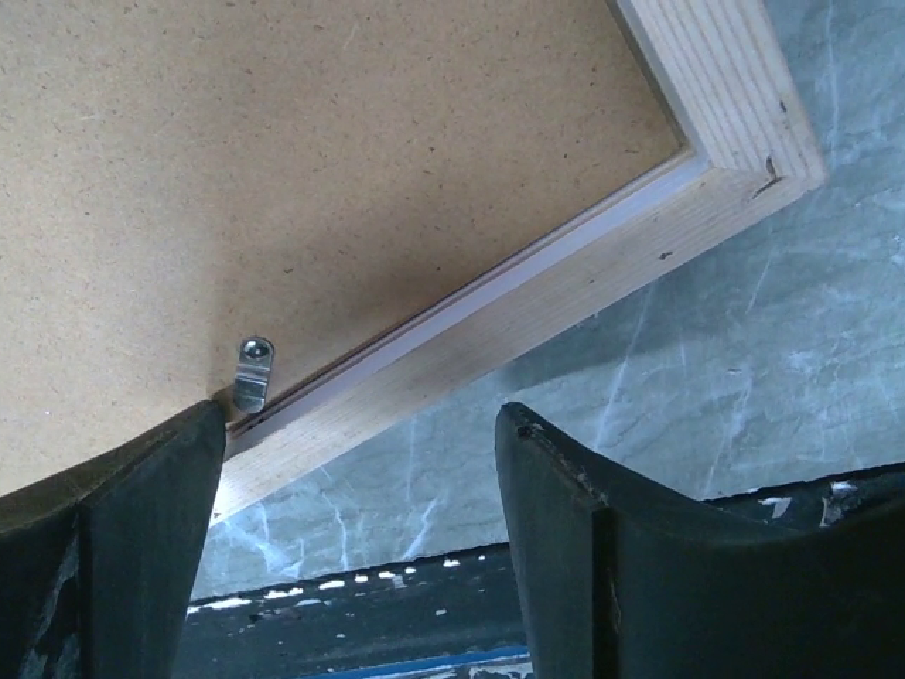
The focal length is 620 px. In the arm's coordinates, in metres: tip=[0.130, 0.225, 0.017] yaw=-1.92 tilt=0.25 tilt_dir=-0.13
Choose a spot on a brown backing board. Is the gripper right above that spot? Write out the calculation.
Brown backing board: pixel (99, 184)
Where the gripper would land: (359, 413)
Error right in the image ≈ -0.050 m
Error up in the image ≈ 0.056 m
Image right, in the arm's axes = (cos(yaw), sin(yaw)) = (cos(-1.92), sin(-1.92)) = (-0.342, -0.940)
Image up, in the arm's axes = (-sin(yaw), cos(yaw)) = (0.940, -0.342)
Move = error right · image right + error up · image up = -0.050 · (-0.342, -0.940) + 0.056 · (0.940, -0.342) = (0.070, 0.028) m
New position = tip + move = (0.130, 0.225) + (0.070, 0.028) = (0.200, 0.253) m
Length of the move = √(0.070² + 0.028²) = 0.075 m
Lined up (within 0.02 m)? 0.075 ≥ 0.02, so no
